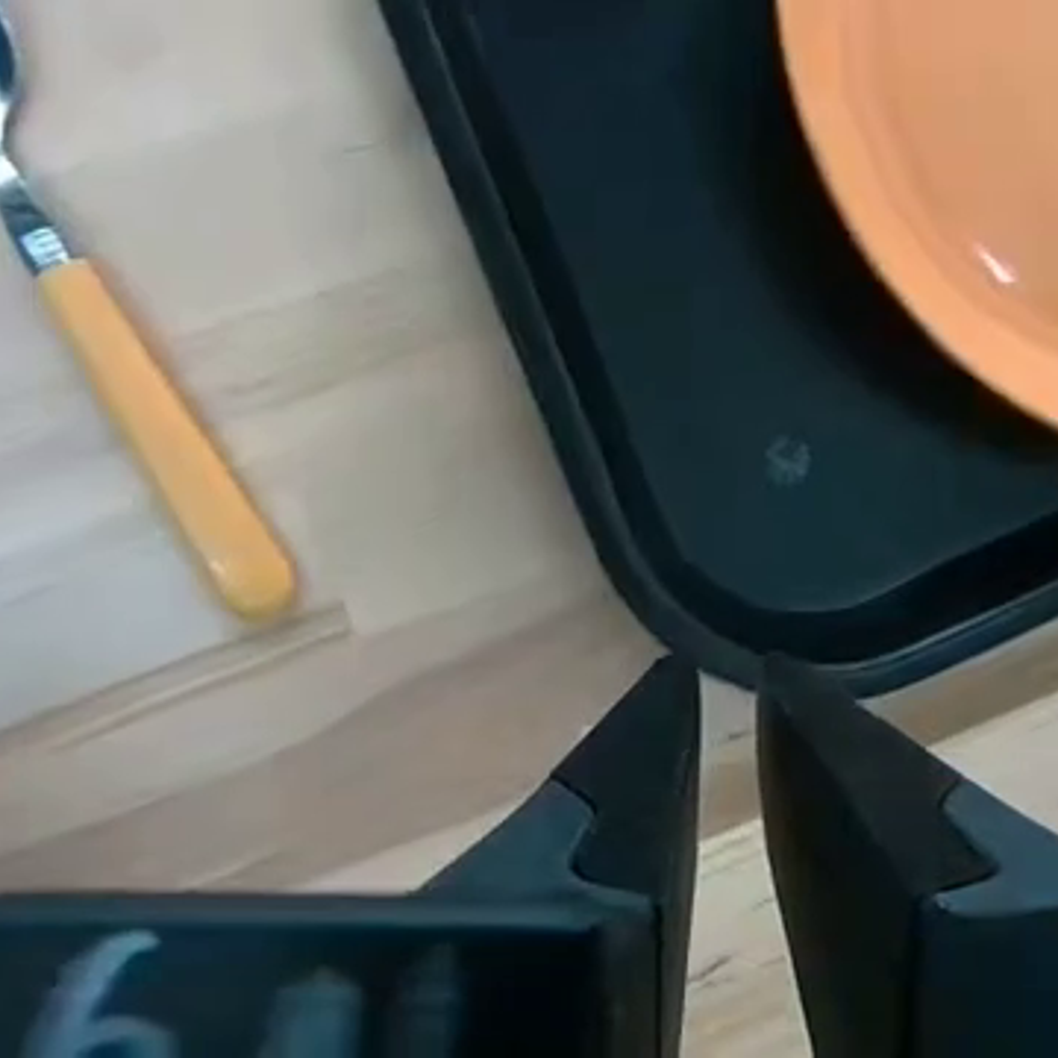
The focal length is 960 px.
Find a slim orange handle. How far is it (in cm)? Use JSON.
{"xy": [204, 495], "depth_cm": 24.2}
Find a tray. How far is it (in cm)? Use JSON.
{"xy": [841, 518], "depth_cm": 27.4}
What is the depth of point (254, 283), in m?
0.244
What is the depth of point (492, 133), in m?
0.247
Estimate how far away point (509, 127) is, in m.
0.252
